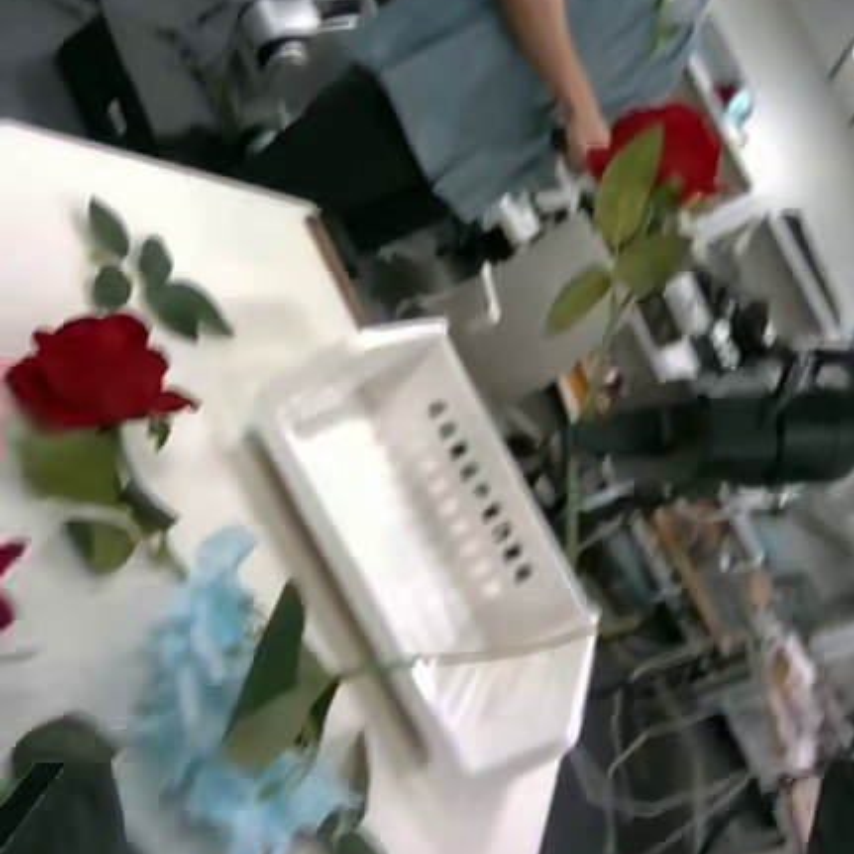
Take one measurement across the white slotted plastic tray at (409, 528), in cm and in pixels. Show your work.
Real span ~ 35.4 cm
Edges: (335, 352), (544, 752)
Span in pixels = sqrt((544 - 335)**2 + (752 - 352)**2) = 451 px
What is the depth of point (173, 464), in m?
0.53
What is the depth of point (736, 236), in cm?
517.5
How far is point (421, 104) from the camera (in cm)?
141.1
